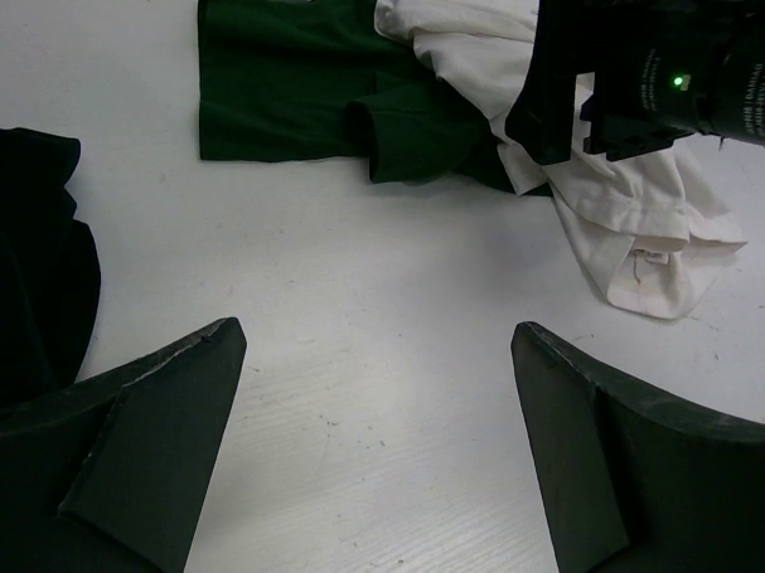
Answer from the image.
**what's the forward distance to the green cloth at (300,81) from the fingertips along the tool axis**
around 0.296 m

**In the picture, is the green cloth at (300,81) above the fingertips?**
yes

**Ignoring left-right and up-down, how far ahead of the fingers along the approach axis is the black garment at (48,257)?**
around 0.084 m

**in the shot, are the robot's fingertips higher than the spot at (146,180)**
no

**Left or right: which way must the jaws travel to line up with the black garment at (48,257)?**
left

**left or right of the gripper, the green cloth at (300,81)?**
left

